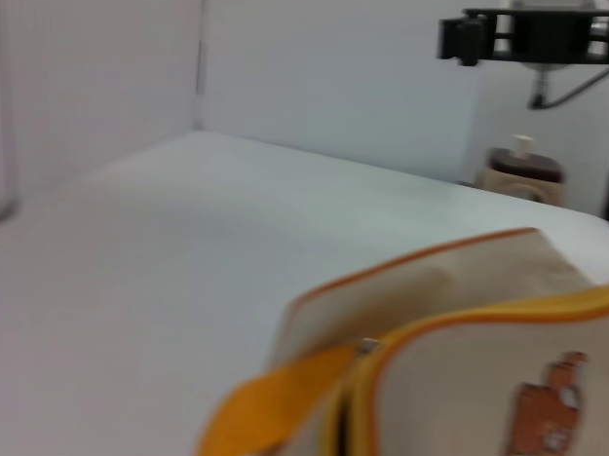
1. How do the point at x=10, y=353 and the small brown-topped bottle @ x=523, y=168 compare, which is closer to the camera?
The point at x=10, y=353.
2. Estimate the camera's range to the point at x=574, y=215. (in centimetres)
Approximately 77.5 cm.
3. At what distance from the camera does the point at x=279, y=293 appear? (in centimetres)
Approximately 47.0 cm.
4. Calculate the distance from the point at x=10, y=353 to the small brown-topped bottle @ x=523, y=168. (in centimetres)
Approximately 235.8 cm.
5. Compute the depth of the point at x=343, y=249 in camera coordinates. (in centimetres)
Approximately 57.0 cm.
